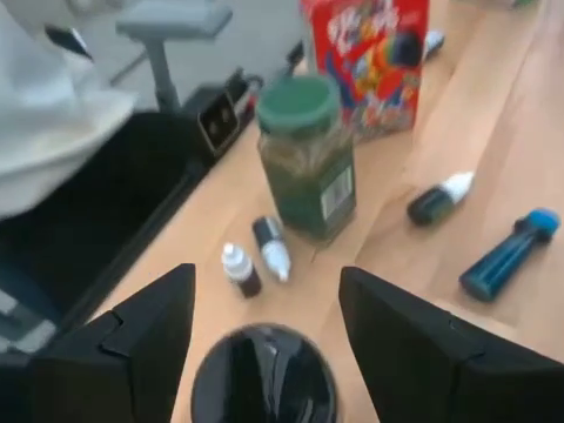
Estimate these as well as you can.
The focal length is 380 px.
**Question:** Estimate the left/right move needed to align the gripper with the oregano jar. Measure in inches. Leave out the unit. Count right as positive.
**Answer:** +1.1

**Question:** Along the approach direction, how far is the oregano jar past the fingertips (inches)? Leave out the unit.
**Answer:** 4.1

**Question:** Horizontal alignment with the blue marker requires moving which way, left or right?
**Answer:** right

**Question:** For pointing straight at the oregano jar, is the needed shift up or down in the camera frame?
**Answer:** up

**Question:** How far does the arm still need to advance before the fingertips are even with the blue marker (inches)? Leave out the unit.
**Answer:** 3.6

